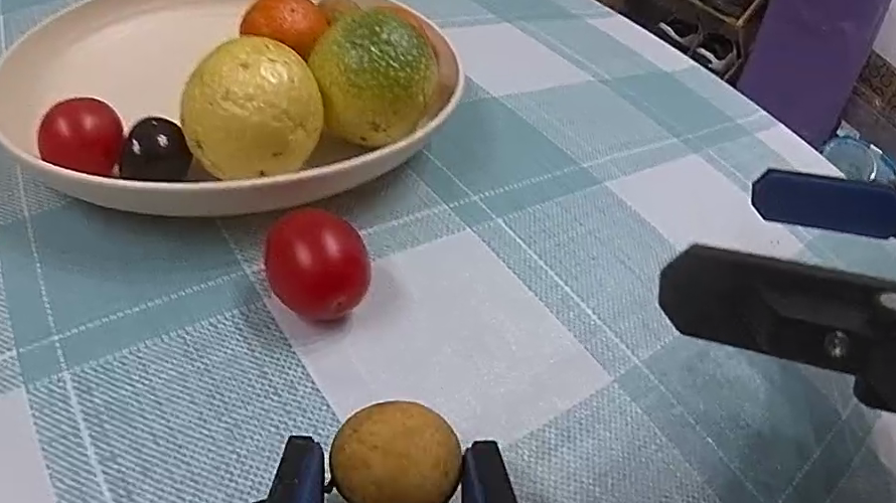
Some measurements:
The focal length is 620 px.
What does the red tomato located at x=316, y=259 measure across? [m] Return JSON. -> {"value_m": 0.027}
Which is further into the scene, the yellow fruit located at x=249, y=109 or the cream plate located at x=132, y=44? Return JSON. -> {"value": "cream plate"}
how far away is the red tomato located at x=316, y=259 from the camera in this shot
[m] Return JSON. -> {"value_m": 0.160}
